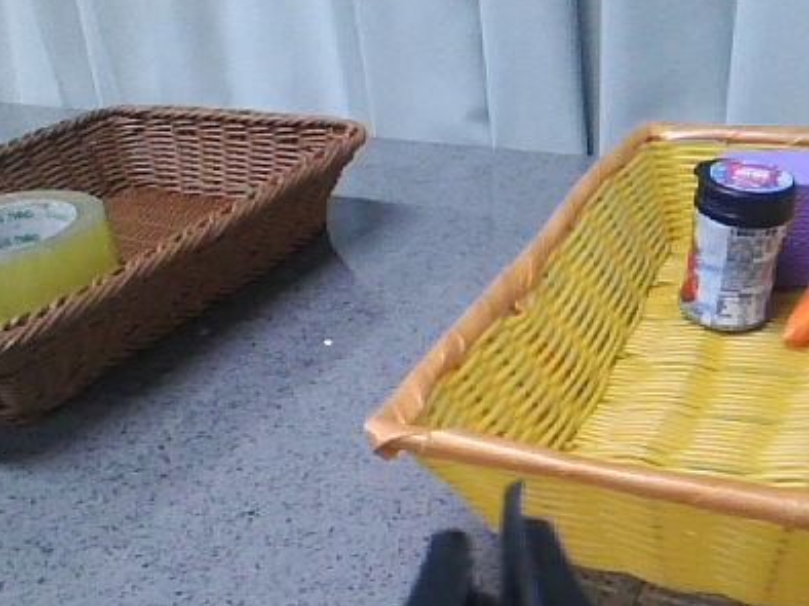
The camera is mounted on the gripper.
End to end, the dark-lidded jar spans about 8.4 cm.
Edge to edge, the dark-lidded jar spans 4.0 cm.
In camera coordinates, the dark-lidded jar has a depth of 48.2 cm.
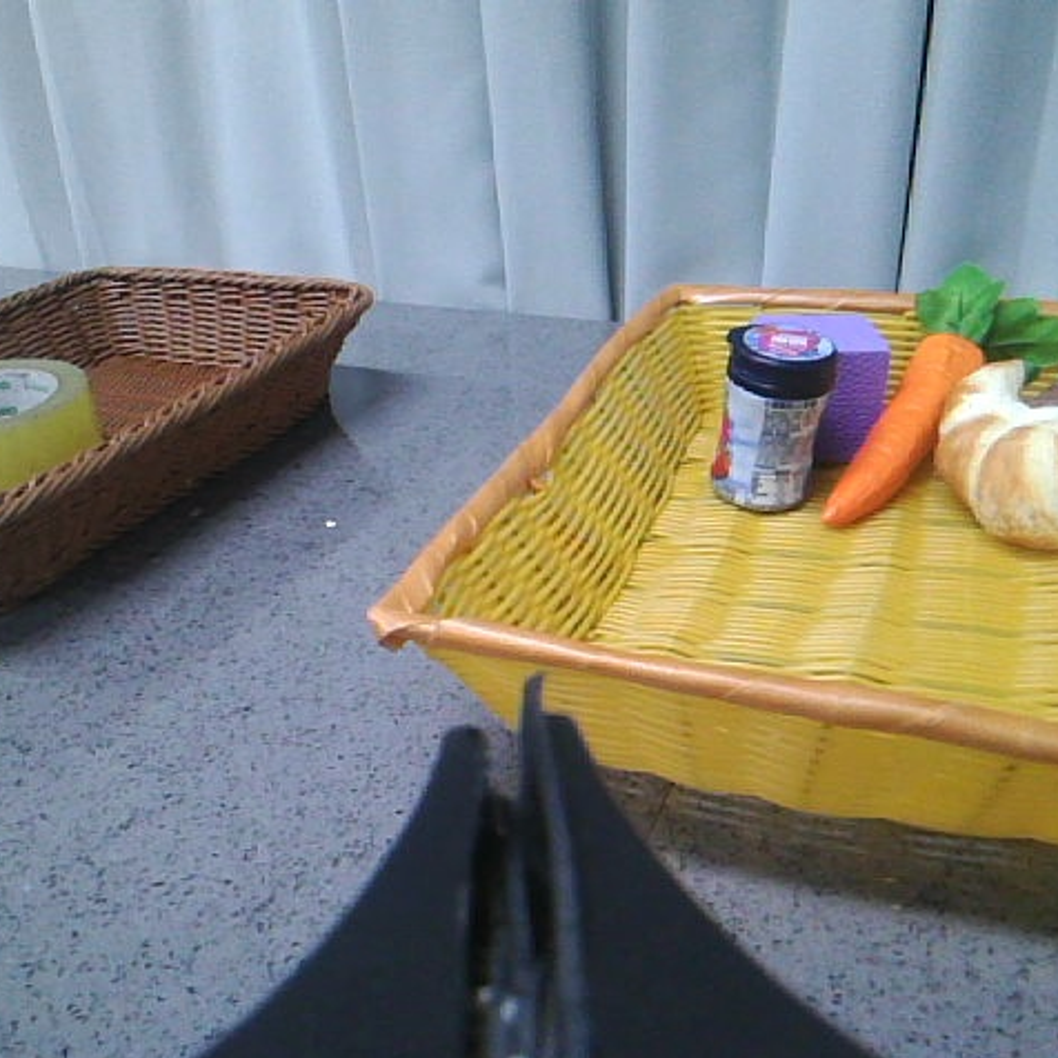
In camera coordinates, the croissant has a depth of 45.4 cm.
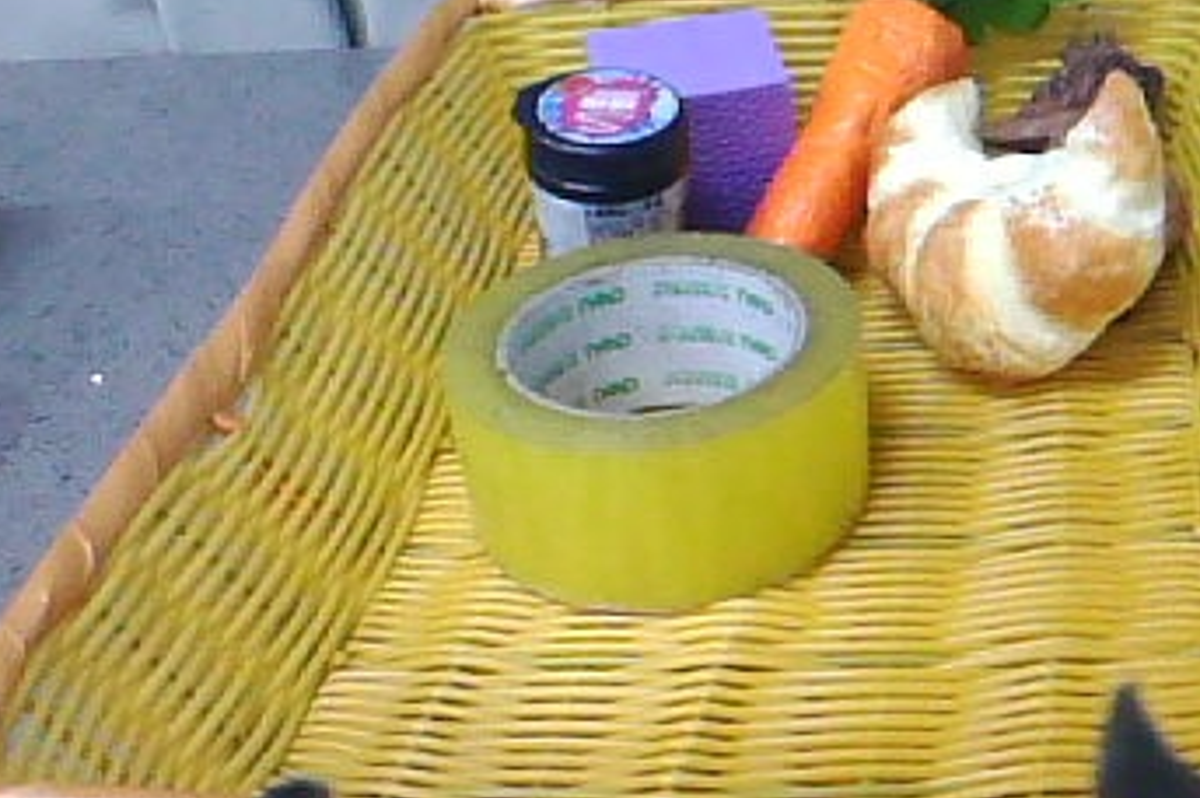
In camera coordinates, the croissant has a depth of 47.3 cm.
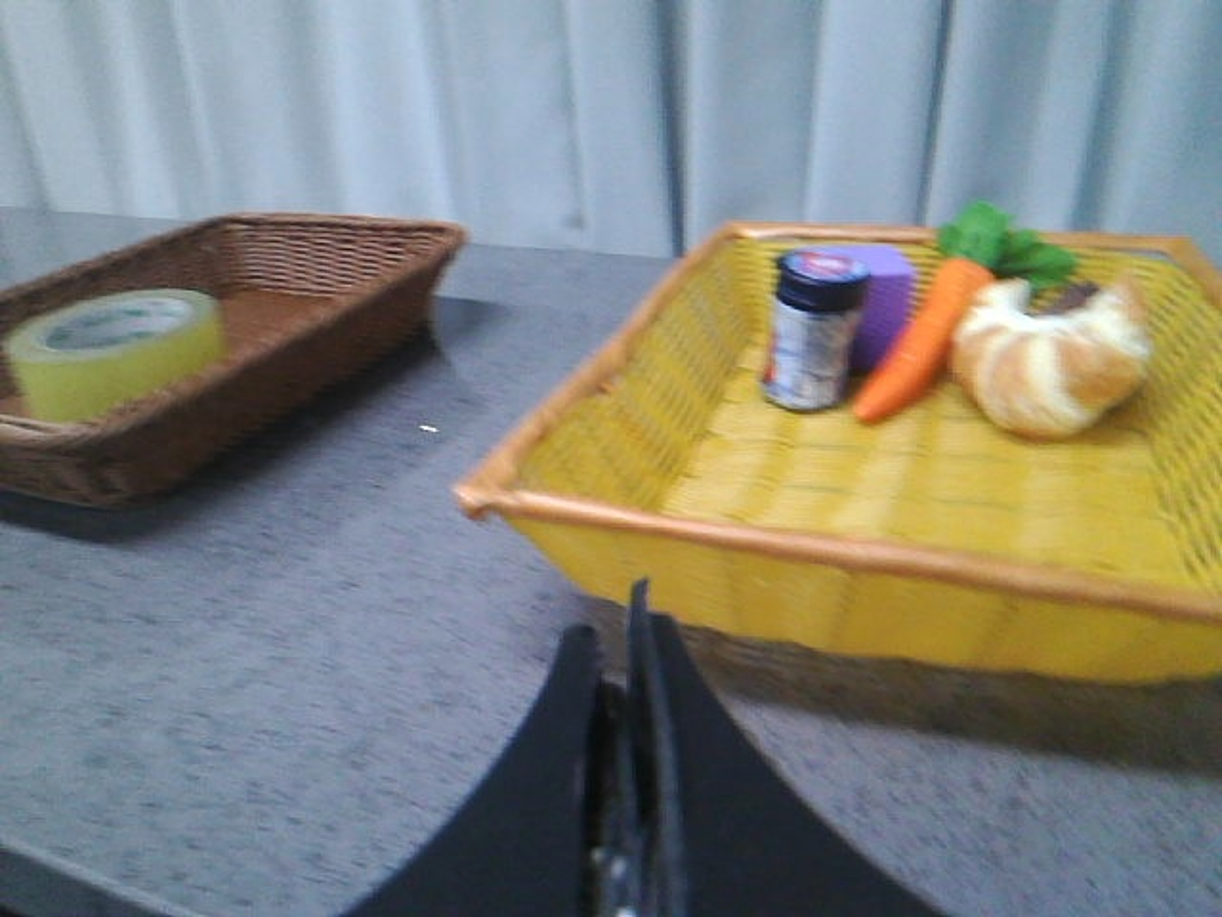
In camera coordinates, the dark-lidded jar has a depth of 47.9 cm.
